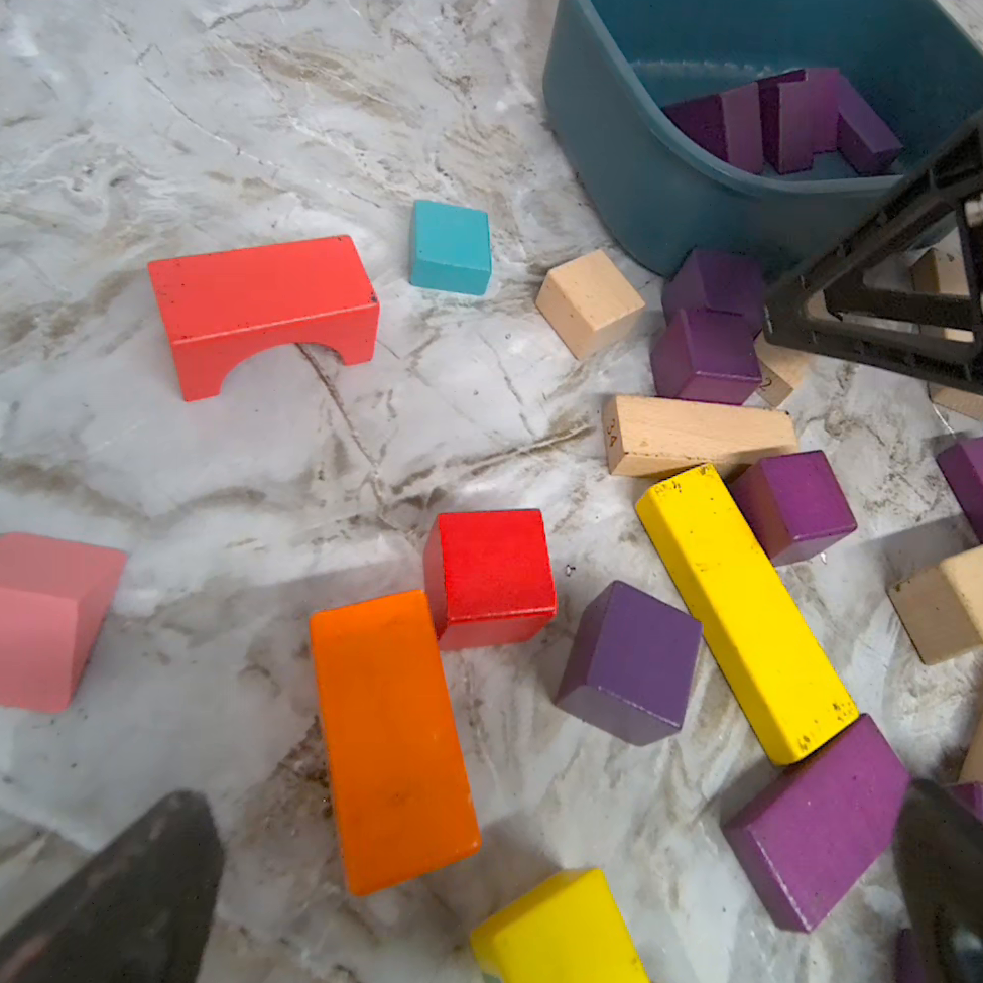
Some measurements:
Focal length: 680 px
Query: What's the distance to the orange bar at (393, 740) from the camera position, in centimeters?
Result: 15.6
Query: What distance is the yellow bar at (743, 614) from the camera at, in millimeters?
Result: 213
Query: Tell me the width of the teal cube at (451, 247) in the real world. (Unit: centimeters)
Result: 2.8
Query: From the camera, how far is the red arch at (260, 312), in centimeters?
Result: 19.3
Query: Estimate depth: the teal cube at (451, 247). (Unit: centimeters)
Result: 24.5
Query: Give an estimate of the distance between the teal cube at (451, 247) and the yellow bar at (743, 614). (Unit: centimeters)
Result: 15.4
